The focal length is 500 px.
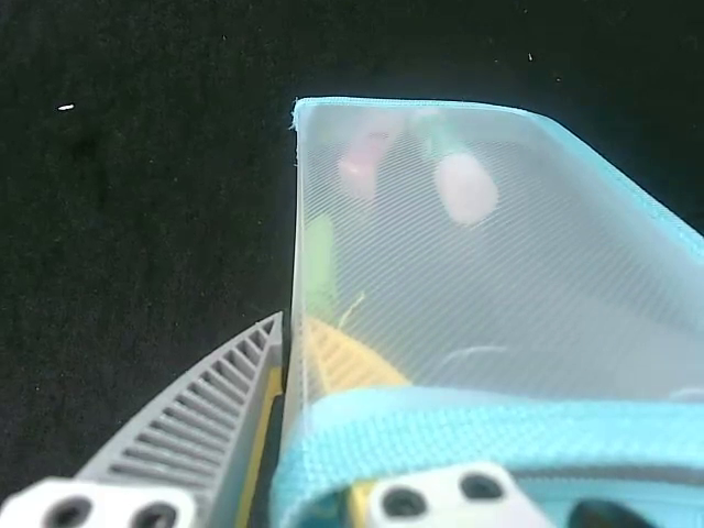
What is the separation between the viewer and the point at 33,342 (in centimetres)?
24.9

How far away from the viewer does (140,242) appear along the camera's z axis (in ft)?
0.840

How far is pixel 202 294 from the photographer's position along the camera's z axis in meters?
0.252

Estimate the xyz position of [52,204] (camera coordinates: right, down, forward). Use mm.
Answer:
(-148, -27, 258)

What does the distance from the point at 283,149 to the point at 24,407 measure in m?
0.181

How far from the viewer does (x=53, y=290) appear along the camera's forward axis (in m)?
0.253

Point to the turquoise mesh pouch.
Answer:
[462,275]

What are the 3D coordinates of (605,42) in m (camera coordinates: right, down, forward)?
(0.143, -0.115, 0.269)

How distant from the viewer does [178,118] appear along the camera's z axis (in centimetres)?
26.4

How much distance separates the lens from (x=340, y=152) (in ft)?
0.824

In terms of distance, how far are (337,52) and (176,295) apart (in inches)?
6.02

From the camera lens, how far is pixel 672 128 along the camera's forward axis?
0.264 meters

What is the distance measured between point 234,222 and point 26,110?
0.126 meters

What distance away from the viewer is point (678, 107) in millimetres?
266

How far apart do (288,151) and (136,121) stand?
3.20 inches
